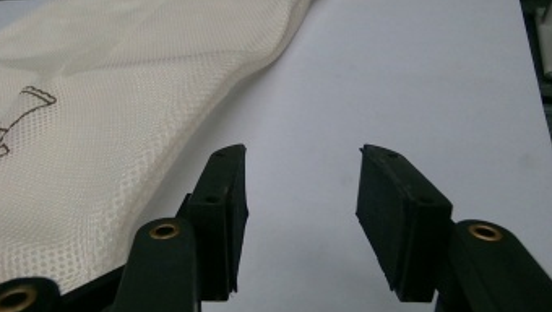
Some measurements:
<question>distance camera the bag at (91,112)
a) 27 centimetres
b) 54 centimetres
c) 14 centimetres
d) 108 centimetres</question>
<answer>a</answer>
<question>The surface at (111,200) — depth?
a) 19 centimetres
b) 8 centimetres
c) 29 centimetres
d) 12 centimetres</question>
<answer>a</answer>
<question>Less than 40 centimetres from the camera: is that where the surface at (356,176) is?
a) No
b) Yes</question>
<answer>b</answer>
<question>If you measured straight from the bag at (91,112) to the surface at (419,59) with a ruler, what would you get?
a) 74 centimetres
b) 15 centimetres
c) 25 centimetres
d) 43 centimetres</question>
<answer>c</answer>
<question>The surface at (458,90) vs the surface at (156,238): is the first one nearer the camera?
a) No
b) Yes</question>
<answer>a</answer>
<question>From the camera, how far is the surface at (255,186)?
a) 10 centimetres
b) 20 centimetres</question>
<answer>b</answer>
<question>From the viewpoint of this shot, is the surface at (59,173) under 33 centimetres away?
a) No
b) Yes</question>
<answer>b</answer>
<question>Checking: how far is the surface at (419,59) from my camera right now?
a) 9 centimetres
b) 26 centimetres
c) 18 centimetres
d) 13 centimetres</question>
<answer>b</answer>
